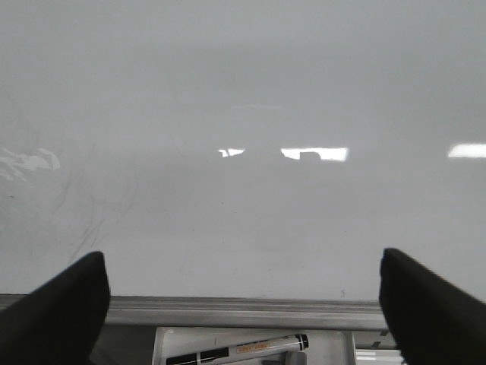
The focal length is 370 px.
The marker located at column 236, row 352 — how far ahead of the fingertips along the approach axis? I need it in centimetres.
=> That'd be 19.0 centimetres.
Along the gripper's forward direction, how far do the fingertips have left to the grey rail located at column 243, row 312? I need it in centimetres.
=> 10.5 centimetres along the approach axis.
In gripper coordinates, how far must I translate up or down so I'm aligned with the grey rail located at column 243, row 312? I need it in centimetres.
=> You'd move 10.4 centimetres down.
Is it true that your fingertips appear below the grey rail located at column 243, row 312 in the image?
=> No.
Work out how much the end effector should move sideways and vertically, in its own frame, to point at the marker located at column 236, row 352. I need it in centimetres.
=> Shift 0.7 centimetres left and 22.7 centimetres down.
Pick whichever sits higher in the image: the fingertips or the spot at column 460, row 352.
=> The fingertips are higher in the image.
